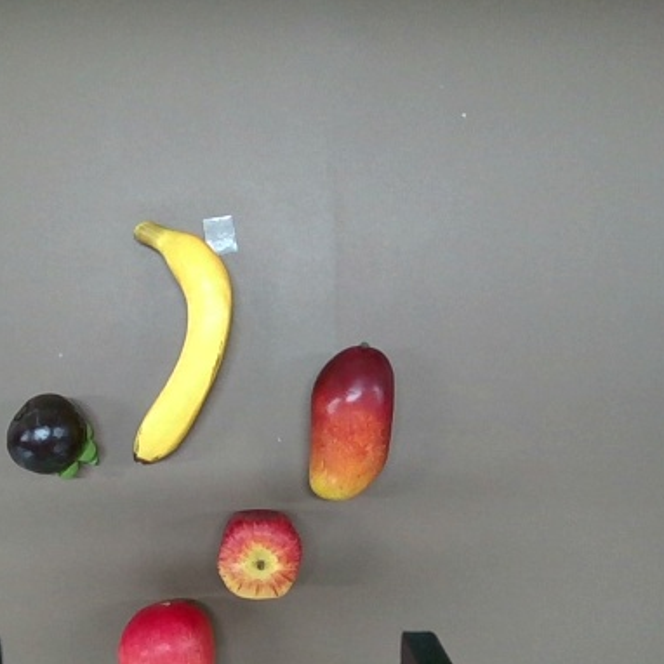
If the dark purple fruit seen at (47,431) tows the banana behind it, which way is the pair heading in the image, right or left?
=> left
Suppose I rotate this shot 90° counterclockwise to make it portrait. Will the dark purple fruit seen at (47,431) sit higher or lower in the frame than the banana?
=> lower
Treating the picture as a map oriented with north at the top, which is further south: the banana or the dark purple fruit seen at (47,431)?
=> the dark purple fruit
